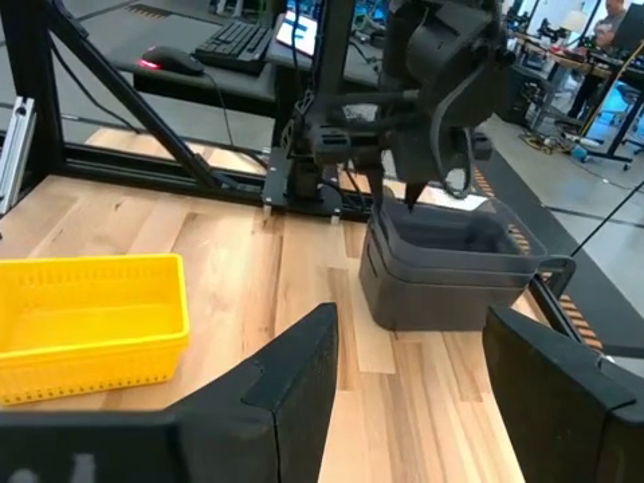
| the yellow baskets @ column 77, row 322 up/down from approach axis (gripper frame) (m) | down by 0.163 |
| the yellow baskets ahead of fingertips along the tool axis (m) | 0.268 |
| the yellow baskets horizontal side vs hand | left |
